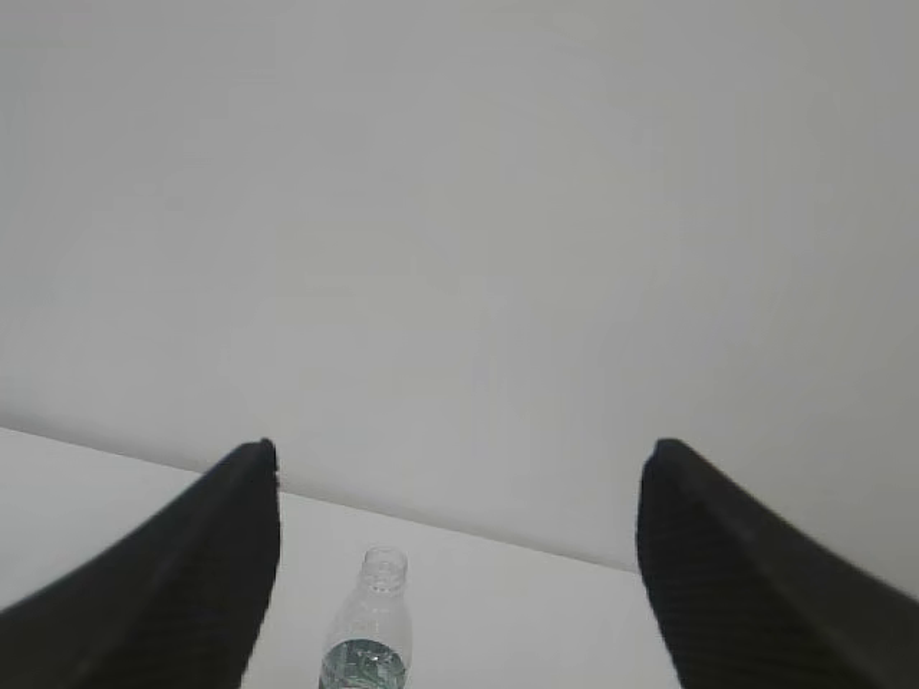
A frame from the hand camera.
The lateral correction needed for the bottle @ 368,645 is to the left.
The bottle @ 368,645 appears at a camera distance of 46.2 centimeters.
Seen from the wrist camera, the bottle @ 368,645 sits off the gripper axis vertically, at 31.2 centimeters down.
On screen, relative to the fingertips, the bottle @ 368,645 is lower.
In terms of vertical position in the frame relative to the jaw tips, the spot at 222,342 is further up.
